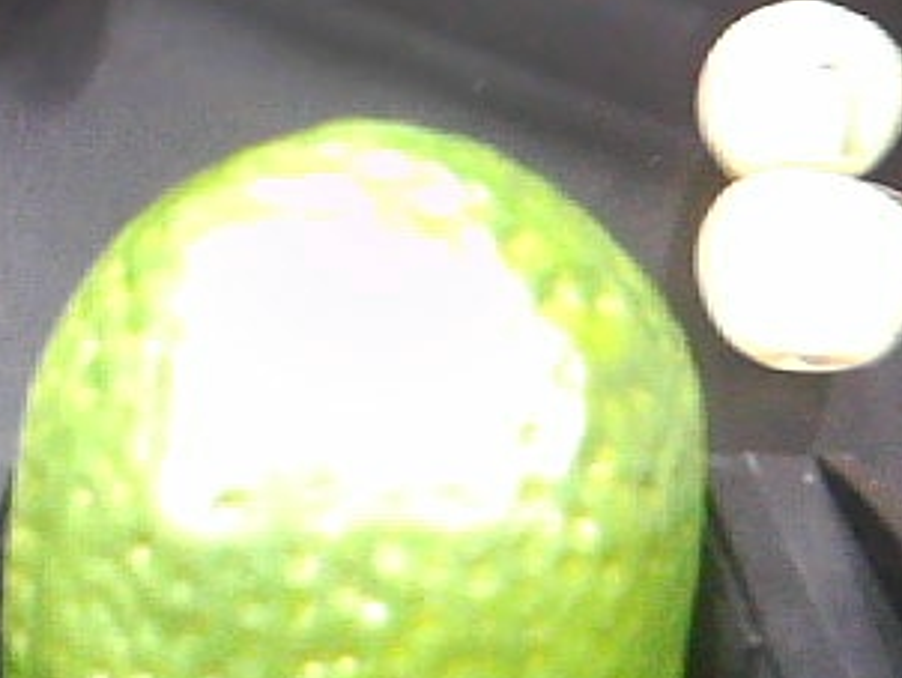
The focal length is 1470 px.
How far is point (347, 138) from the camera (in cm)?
13.2
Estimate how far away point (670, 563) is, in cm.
10.8
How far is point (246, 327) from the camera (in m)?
0.11
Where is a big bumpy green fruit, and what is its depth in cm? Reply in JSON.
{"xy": [353, 524], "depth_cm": 9.9}
